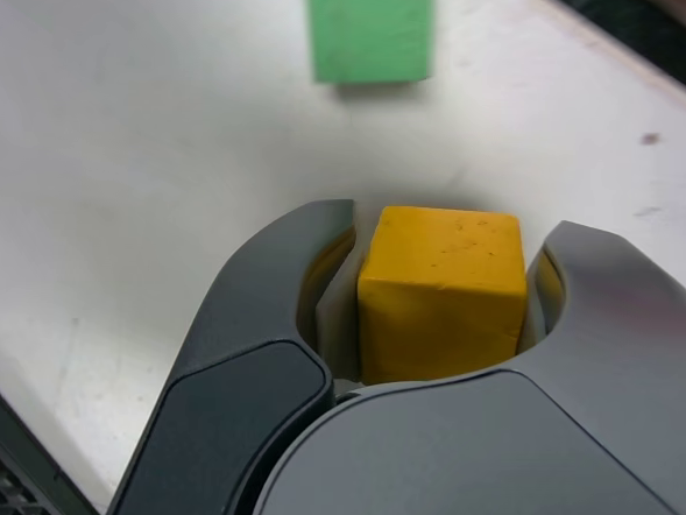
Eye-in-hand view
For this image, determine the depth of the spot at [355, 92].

19.0 centimetres

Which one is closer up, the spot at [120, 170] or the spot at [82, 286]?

the spot at [120, 170]

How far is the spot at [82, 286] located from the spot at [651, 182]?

29.3 centimetres

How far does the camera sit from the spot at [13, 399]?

31.2 centimetres

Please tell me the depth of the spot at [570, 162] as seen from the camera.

19.7 centimetres

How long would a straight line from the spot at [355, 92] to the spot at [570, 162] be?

9.8 centimetres

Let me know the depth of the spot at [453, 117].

19.2 centimetres

